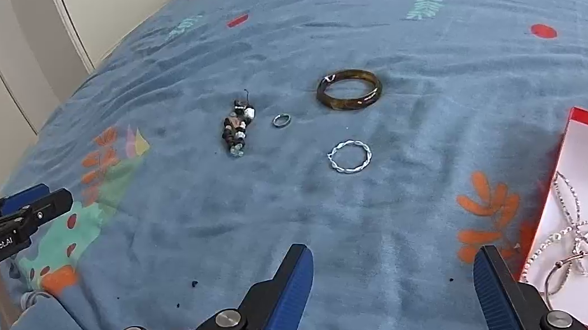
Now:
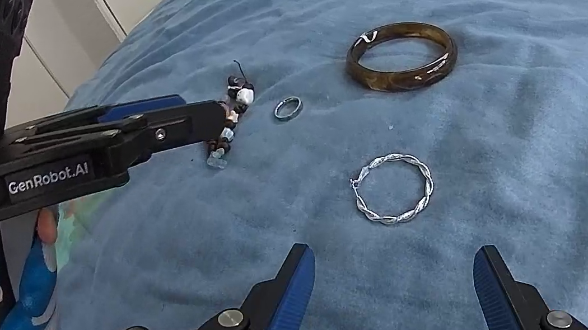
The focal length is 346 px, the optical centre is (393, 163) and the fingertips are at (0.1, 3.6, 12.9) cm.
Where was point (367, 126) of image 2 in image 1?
[333, 128]
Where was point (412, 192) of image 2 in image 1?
[360, 157]
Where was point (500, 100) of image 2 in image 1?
[405, 112]
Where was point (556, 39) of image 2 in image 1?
[442, 77]
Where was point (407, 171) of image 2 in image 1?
[357, 148]
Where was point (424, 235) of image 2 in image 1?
[368, 175]
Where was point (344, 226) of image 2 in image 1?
[326, 176]
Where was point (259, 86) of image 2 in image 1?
[257, 107]
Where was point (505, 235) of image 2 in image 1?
[407, 171]
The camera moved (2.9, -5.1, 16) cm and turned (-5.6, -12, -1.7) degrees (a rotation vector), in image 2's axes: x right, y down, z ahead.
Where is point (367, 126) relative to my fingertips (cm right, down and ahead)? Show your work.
Same point in image 1: (333, 128)
Lens distortion: small
Without the rotation = (333, 128) rotated by (5.6, 12, 1.7) degrees = (407, 93)
Parallax in x = 407 − 367 = 40 px
Pixels from centre = 407 − 393 = 14 px
Depth = (focal length × move right − pixels from centre × move ahead) ÷ parallax = (346 × 2.9 − 14 × 16) ÷ 40 = (1003.4 − 224) ÷ 40 = 779.4 ÷ 40 = 19.5 cm
Right of the camera = (x − centre x) × depth ÷ focal length = (367 − 393) × 19.5 ÷ 346 = -1.5 cm
Down from the camera = (y − centre y) × depth ÷ focal length = (126 − 163) × 19.5 ÷ 346 = -2.1 cm
From the fingertips = (right, down, depth) − fingertips = (-1.5, -2.1, 19.5) − (0.1, 3.6, 12.9) = (-1.6, -5.7, 6.6) cm
Is that point where the fingertips would close? no
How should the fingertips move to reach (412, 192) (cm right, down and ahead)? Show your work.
Same point in image 1: (360, 157)
Lens distortion: small
Without the rotation = (360, 157) rotated by (5.6, 12, 1.7) degrees = (434, 123)
Parallax in y = 123 − 192 = -69 px
Pixels from centre = 123 − 163 = -40 px
Depth = (focal length × move down − pixels from centre × move ahead) ÷ parallax = (346 × (-5.1) − (-40) × 16) ÷ (-69) = (-1764.6 − (-640)) ÷ (-69) = -1124.6 ÷ (-69) = 16.3 cm
Right of the camera = (x − centre x) × depth ÷ focal length = (412 − 393) × 16.3 ÷ 346 = 0.9 cm
Down from the camera = (y − centre y) × depth ÷ focal length = (192 − 163) × 16.3 ÷ 346 = 1.4 cm
From the fingertips = (right, down, depth) − fingertips = (0.9, 1.4, 16.3) − (0.1, 3.6, 12.9) = (0.8, -2.2, 3.4) cm
Is that point where the fingertips would close? no
